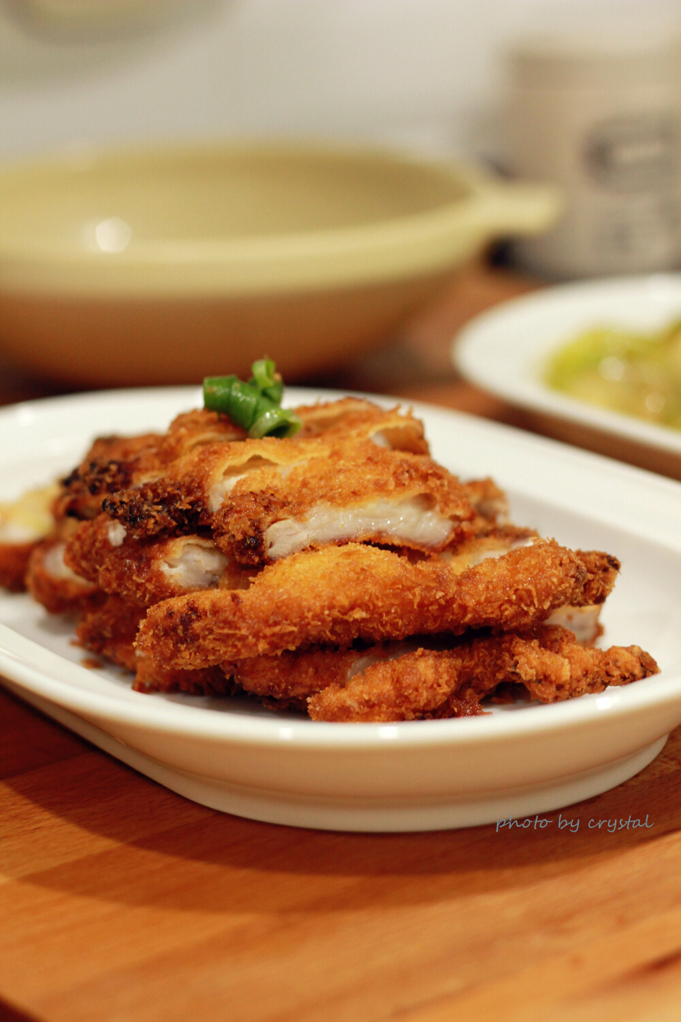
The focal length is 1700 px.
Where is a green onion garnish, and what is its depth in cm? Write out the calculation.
Location: (252, 400)
Endpoints: (204, 379), (302, 424)
Size in pixels = sqrt((302 - 204)^2 + (424 - 379)^2) = 108 px
Physical size ≈ 2.8 cm
Depth = focal length * physical size / size in pixels = 1700 * 2.8 / 108 = 44.1 cm
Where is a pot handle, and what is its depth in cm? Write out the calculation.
Location: (513, 206)
Endpoints: (468, 206), (564, 206)
Size in pixels = 564 - 468 = 96 px
Physical size ≈ 3.9 cm
Depth = focal length * physical size / size in pixels = 1700 * 3.9 / 96 = 69.1 cm
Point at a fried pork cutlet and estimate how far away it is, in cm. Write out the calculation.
Location: (370, 602)
Endpoints: (142, 631), (615, 569)
Size in pixels = sqrt((615 - 142)^2 + (631 - 569)^2) = 477 px
Physical size ≈ 11.4 cm
Depth = focal length * physical size / size in pixels = 1700 * 11.4 / 477 = 40.6 cm
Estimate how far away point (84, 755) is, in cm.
42.9
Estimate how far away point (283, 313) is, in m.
0.623
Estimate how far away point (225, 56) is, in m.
0.932
